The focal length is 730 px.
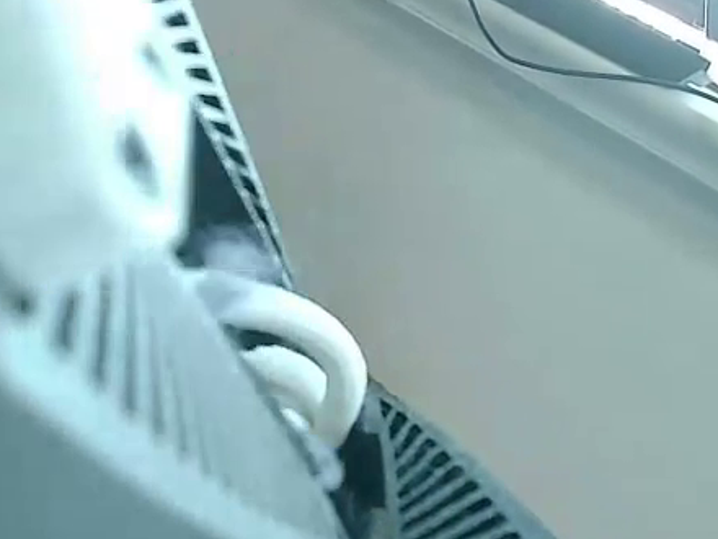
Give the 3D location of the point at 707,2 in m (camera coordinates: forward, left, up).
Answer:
(0.704, -0.332, 0.254)

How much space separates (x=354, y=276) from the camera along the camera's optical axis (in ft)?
1.638

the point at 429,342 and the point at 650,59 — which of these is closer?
the point at 650,59

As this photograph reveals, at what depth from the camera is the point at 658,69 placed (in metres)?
0.367

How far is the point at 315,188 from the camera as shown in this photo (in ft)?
1.665

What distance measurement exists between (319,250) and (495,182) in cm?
13.7

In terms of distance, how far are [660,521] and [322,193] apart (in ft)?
0.949

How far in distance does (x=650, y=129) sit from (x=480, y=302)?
0.466 ft

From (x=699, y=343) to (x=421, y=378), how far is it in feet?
0.550

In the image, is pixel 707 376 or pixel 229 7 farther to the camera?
pixel 229 7

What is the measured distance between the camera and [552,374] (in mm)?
437

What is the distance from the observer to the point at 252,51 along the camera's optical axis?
51.8 cm

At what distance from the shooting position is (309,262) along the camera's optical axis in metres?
0.517

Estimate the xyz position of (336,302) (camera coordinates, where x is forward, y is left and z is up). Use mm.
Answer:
(507, 15, -23)

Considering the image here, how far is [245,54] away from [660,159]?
29.0 cm

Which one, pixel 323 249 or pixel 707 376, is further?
pixel 323 249

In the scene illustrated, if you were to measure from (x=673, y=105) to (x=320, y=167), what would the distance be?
22.9 cm

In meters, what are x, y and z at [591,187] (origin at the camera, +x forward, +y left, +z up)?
(0.408, -0.129, 0.046)

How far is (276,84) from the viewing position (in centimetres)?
51.1

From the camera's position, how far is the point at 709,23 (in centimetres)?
71.2

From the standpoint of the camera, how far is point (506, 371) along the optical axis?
17.80 inches
